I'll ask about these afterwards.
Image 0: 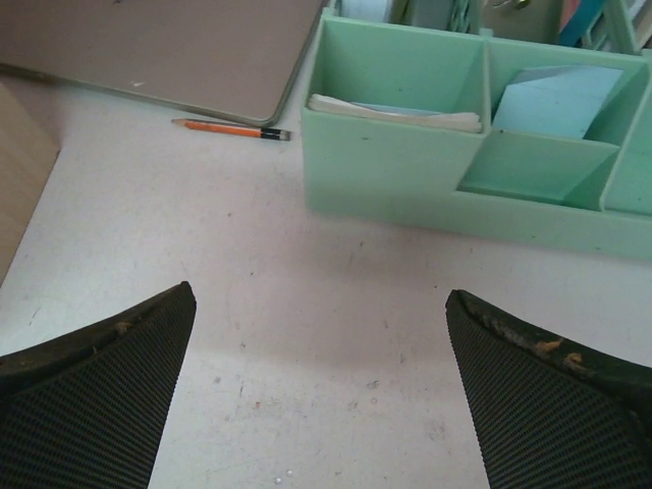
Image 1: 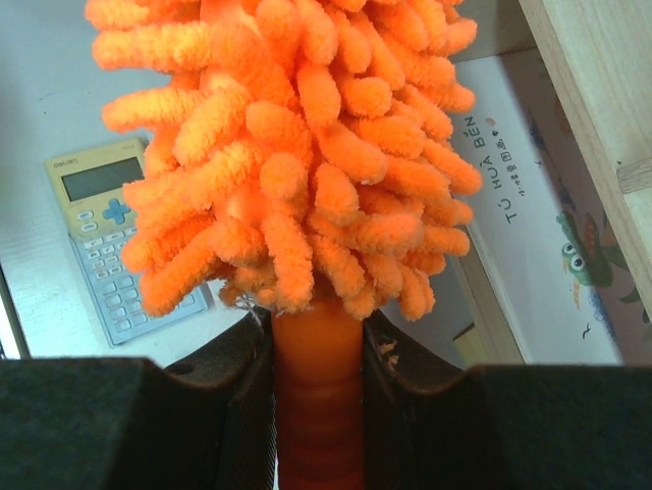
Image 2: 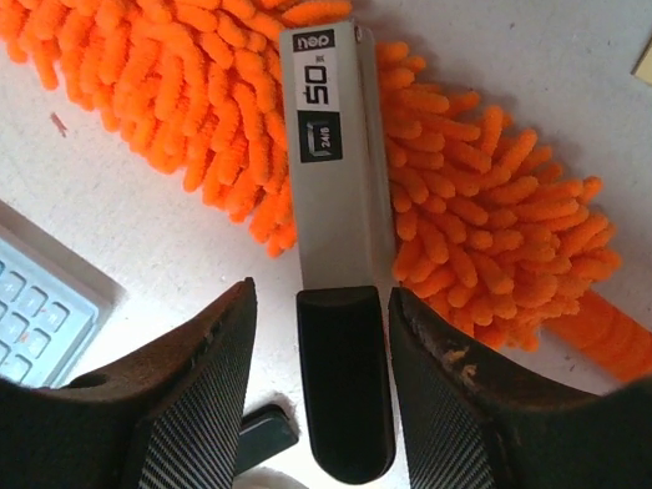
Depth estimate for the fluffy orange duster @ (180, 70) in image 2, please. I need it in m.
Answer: Around 0.181 m
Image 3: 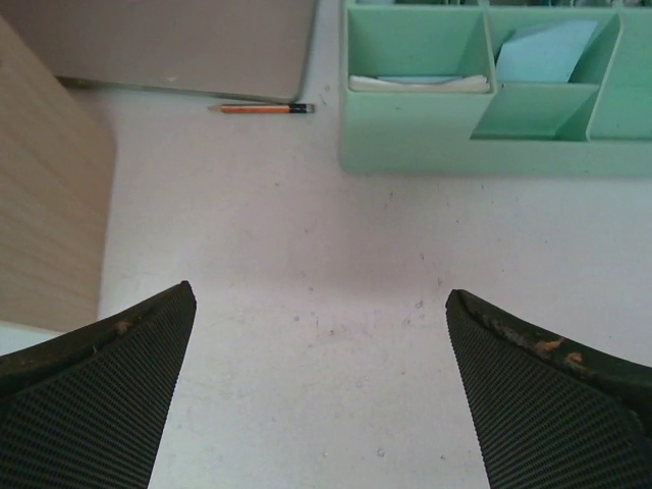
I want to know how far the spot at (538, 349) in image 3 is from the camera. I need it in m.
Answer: Around 0.094 m
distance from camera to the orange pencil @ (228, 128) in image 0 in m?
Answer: Around 0.281 m
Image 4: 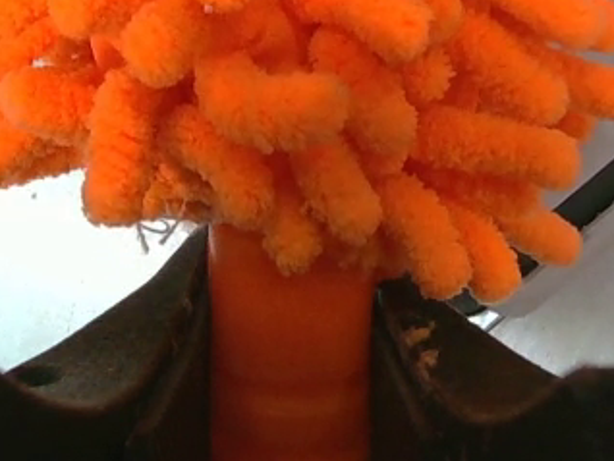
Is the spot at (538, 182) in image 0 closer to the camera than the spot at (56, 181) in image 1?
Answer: Yes
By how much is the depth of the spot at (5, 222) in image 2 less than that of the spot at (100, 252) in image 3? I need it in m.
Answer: 0.072 m
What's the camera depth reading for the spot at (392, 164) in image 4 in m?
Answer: Around 0.095 m
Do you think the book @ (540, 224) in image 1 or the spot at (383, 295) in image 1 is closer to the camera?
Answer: The spot at (383, 295) in image 1
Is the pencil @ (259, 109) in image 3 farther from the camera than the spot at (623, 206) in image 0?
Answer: Yes
